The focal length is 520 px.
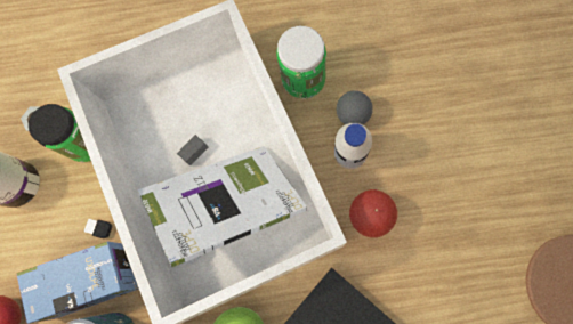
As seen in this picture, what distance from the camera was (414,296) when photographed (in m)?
0.756

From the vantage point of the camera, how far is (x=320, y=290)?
2.444ft

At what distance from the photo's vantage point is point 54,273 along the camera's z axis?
721mm

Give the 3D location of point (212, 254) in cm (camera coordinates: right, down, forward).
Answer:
(-10.8, 13.9, 78.6)

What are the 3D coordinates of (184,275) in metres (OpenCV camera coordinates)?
(-0.149, 0.168, 0.783)

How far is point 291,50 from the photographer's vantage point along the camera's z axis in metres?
0.717

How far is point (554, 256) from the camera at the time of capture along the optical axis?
2.429ft

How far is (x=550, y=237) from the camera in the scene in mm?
760

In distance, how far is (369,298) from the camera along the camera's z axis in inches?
29.92

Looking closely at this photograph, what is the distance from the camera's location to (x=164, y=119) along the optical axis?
836 millimetres

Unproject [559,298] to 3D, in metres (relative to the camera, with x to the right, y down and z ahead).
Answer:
(0.399, 0.199, 0.728)

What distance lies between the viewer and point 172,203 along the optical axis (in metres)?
0.726
